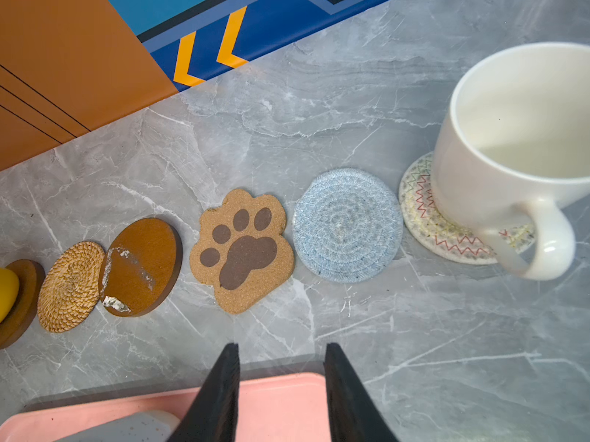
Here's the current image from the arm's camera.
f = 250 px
Euclidean distance to the grey-blue coaster at pixel x=347, y=225 from fingertips	0.160 m
the cream cup lateral side relative to the gripper	Right
the brown disc coaster at pixel x=22, y=302 fingertip range	0.414 m
forward end effector travel left to the cream cup	0.107 m
tool tip to the cream woven coaster at pixel x=422, y=214	0.183 m
